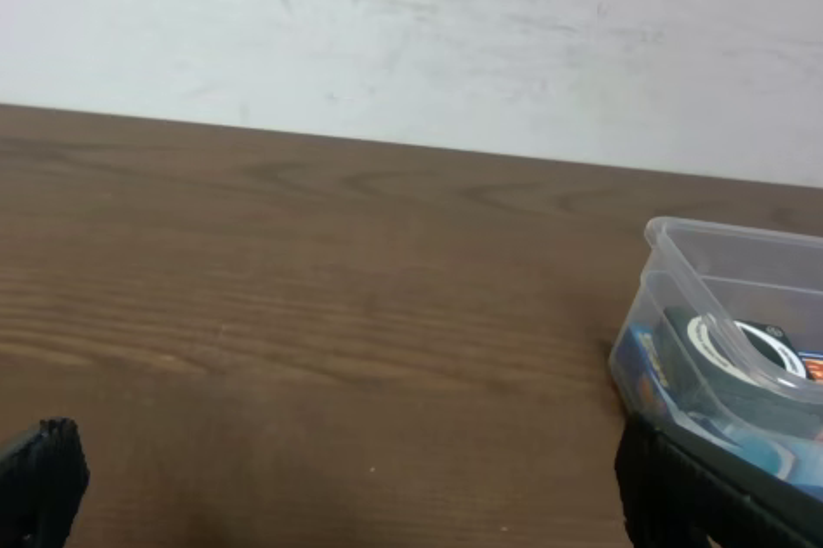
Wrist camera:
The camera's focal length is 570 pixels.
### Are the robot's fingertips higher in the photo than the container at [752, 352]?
No.

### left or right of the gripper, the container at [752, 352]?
Right.

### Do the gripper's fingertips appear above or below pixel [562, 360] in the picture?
Below.

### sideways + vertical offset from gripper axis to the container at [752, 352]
Right by 17.8cm / down by 7.5cm.

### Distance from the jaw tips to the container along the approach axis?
12.4cm.

